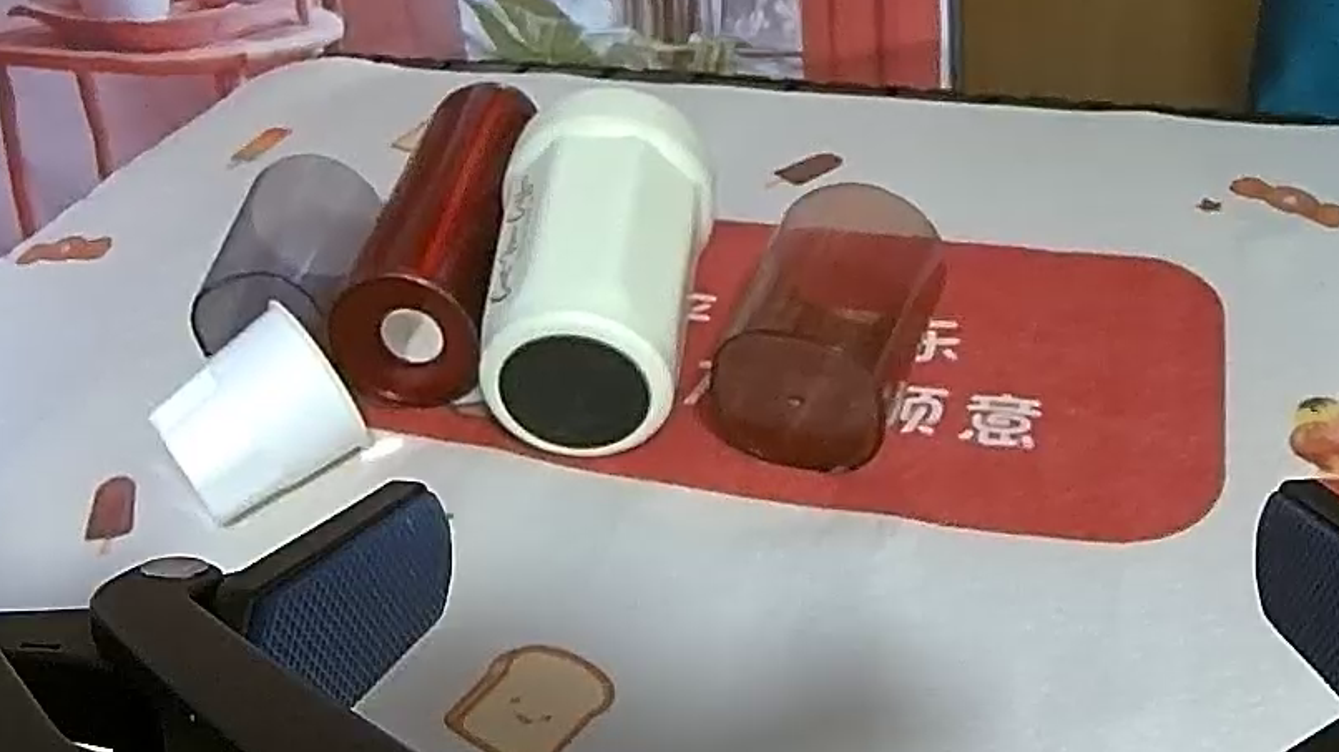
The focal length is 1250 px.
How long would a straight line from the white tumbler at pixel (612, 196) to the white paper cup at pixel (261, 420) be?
0.153 meters or so.
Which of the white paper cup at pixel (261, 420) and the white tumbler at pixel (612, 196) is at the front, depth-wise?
The nearer one is the white paper cup.
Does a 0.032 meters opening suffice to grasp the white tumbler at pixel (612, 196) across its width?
Nope
